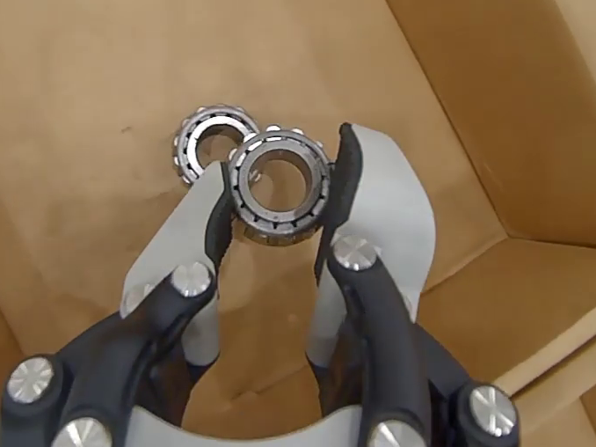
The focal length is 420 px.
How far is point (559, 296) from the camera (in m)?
0.129
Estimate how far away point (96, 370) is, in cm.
6.9
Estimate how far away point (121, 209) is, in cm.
16.6
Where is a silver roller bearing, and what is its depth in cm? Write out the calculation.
Pixel: (270, 226)
Opposite edges: (279, 128), (279, 244)
Size in pixels = 244 - 128 = 116 px
True size ≈ 3.5 cm
Distance = focal length · true size / size in pixels = 420 · 3.5 / 116 = 12.7 cm
